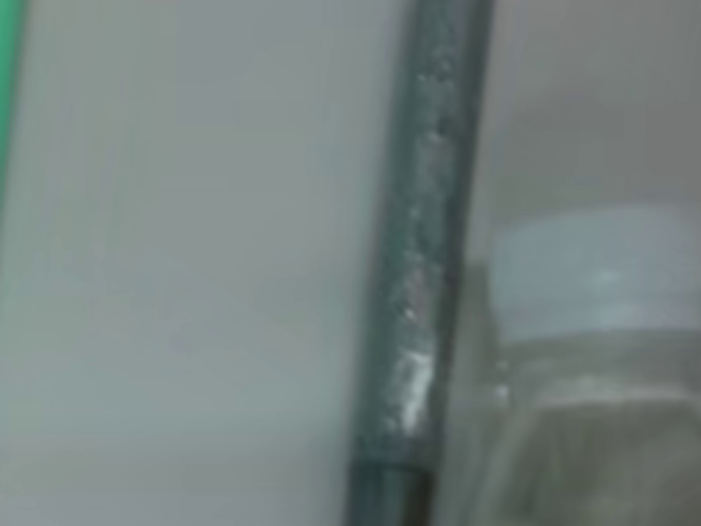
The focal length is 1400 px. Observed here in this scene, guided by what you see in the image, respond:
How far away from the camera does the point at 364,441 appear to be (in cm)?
21.9

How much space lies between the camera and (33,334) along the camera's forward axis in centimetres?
21.9

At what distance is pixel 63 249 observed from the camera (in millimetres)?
222

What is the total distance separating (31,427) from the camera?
217 millimetres

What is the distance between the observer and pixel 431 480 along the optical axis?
219 millimetres

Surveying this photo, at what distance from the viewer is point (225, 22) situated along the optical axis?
23.1 centimetres

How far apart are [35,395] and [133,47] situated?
5.8 cm

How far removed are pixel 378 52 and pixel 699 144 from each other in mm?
55

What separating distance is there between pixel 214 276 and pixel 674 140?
0.079 metres

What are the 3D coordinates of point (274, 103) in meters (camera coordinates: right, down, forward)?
(-0.012, -0.026, 0.229)

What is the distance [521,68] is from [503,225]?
0.026 meters

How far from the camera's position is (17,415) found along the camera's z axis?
0.217 m

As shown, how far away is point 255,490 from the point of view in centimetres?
21.9

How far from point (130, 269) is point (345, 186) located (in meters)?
0.037

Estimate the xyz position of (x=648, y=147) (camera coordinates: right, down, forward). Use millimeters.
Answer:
(49, -19, 235)

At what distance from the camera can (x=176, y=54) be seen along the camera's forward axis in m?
0.229

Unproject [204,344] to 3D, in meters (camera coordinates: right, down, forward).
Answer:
(-0.023, 0.013, 0.222)

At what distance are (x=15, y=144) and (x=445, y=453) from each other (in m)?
0.084
